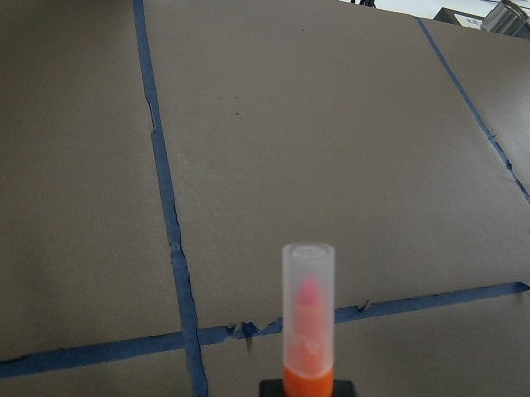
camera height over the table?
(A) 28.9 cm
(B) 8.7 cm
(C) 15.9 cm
(A)
